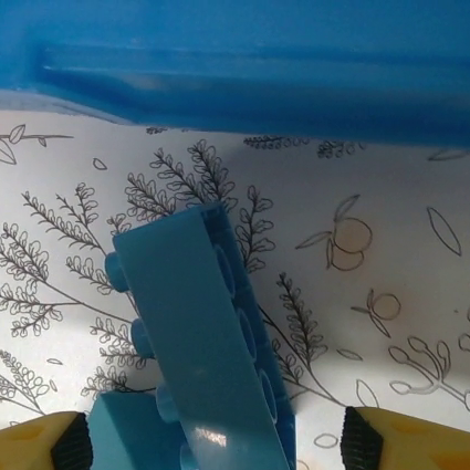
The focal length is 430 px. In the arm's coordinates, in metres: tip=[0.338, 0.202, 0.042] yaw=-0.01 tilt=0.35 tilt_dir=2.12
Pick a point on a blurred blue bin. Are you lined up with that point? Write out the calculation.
Blurred blue bin: pixel (298, 66)
Going straight down, the gripper lands at: (216, 429)
Offset right in the image ≈ 0.015 m
Offset up in the image ≈ 0.064 m
Image right, in the arm's axes = (cos(yaw), sin(yaw)) = (cos(-0.01), sin(-0.01)) = (1.000, -0.010)
Image up, in the arm's axes = (-sin(yaw), cos(yaw)) = (0.010, 1.000)
Move = offset right × image right + offset up × image up = 0.015 × (1.000, -0.010) + 0.064 × (0.010, 1.000) = (0.016, 0.064) m
Target = tip + move = (0.338, 0.202) + (0.016, 0.064) = (0.354, 0.266) m
Distance to move = √(0.016² + 0.064²) = 0.066 m
Lined up (within 0.02 m)? 0.066 ≥ 0.02, so no
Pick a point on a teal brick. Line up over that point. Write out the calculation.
Teal brick: pixel (126, 453)
Going straight down, the gripper lands at: (216, 429)
Offset right in the image ≈ -0.022 m
Offset up in the image ≈ -0.010 m
Image right, in the arm's axes = (cos(yaw), sin(yaw)) = (cos(-0.01), sin(-0.01)) = (1.000, -0.010)
Image up, in the arm's axes = (-sin(yaw), cos(yaw)) = (0.010, 1.000)
Move = offset right × image right + offset up × image up = -0.022 × (1.000, -0.010) + (-0.010) × (0.010, 1.000) = (-0.022, -0.010) m
Target = tip + move = (0.338, 0.202) + (-0.022, -0.010) = (0.316, 0.192) m
Distance to move = √((-0.022)² + (-0.010)²) = 0.024 m
Lined up already (within 0.02 m)? 0.024 ≥ 0.02, so no
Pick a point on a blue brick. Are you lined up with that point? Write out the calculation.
Blue brick: pixel (208, 332)
Going straight down, the gripper lands at: (216, 429)
Offset right in the image ≈ -0.001 m
Offset up in the image ≈ 0.023 m
Image right, in the arm's axes = (cos(yaw), sin(yaw)) = (cos(-0.01), sin(-0.01)) = (1.000, -0.010)
Image up, in the arm's axes = (-sin(yaw), cos(yaw)) = (0.010, 1.000)
Move = offset right × image right + offset up × image up = -0.001 × (1.000, -0.010) + 0.023 × (0.010, 1.000) = (-0.001, 0.023) m
Target = tip + move = (0.338, 0.202) + (-0.001, 0.023) = (0.337, 0.225) m
Distance to move = √((-0.001)² + 0.023²) = 0.023 m
Lined up (within 0.02 m)? 0.023 ≥ 0.02, so no
